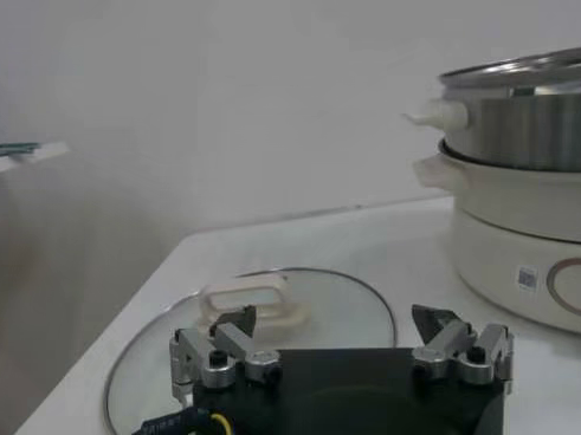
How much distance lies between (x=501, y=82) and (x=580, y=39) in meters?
0.457

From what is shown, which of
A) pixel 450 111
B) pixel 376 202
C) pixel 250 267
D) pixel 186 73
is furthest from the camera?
pixel 376 202

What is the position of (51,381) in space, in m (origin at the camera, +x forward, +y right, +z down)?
(0.907, -0.541, 0.372)

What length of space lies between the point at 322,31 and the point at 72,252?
62.1 centimetres

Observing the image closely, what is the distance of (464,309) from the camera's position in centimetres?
37.9

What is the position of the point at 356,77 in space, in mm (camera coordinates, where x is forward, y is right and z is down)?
(631, 109, -229)

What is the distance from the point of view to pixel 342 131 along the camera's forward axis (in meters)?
0.665

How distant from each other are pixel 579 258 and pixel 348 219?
0.407 meters

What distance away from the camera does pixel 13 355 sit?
34.75 inches

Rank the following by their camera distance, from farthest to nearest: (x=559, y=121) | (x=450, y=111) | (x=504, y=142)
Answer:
(x=450, y=111) → (x=504, y=142) → (x=559, y=121)

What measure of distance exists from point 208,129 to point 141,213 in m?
0.210

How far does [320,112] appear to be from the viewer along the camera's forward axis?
0.657 m

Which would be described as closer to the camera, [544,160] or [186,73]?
[544,160]

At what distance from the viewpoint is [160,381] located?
14.44 inches

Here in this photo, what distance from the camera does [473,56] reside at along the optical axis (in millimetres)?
605

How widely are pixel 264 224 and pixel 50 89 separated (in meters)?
0.425

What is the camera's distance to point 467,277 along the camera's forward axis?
0.394 meters

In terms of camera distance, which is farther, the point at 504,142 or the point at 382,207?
the point at 382,207

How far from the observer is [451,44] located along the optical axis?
0.601 meters

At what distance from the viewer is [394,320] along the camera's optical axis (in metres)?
0.379

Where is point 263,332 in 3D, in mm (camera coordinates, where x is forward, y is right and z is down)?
(406, -28, 120)

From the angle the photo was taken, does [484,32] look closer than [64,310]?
Yes

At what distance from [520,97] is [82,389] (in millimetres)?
460
